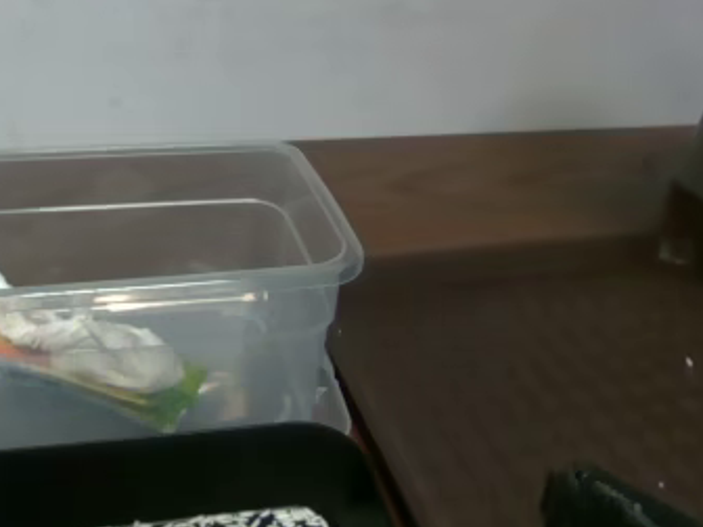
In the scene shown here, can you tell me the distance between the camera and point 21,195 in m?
0.326

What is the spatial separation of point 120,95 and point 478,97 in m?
0.330

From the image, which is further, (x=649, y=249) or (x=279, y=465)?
(x=649, y=249)

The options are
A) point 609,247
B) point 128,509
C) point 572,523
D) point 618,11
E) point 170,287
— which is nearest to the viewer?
point 572,523

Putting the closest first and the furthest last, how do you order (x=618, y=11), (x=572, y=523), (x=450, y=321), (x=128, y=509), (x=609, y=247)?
(x=572, y=523)
(x=128, y=509)
(x=450, y=321)
(x=609, y=247)
(x=618, y=11)

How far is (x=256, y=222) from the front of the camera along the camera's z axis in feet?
1.217

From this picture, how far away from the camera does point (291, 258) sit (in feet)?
1.113

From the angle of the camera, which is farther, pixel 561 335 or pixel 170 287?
pixel 561 335

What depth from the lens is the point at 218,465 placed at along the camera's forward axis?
264mm

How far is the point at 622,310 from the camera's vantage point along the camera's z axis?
0.442 m

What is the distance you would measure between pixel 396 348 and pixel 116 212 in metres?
0.170

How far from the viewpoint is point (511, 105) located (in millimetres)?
681

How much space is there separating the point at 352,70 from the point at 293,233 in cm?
31.7

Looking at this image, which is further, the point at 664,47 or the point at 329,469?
the point at 664,47

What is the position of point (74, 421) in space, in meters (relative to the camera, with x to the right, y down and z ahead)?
(-0.111, 0.064, 0.260)

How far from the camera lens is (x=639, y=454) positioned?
1.114ft

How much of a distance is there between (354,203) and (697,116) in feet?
1.413

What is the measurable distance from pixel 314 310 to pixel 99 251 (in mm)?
151

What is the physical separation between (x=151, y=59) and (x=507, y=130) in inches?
13.77

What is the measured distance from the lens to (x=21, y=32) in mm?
499

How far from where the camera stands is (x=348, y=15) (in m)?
0.581

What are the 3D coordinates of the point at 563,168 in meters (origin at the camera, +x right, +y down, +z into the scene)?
(0.183, -0.084, 0.634)

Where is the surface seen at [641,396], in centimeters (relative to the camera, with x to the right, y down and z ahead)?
(14.7, 6.8, 37.5)
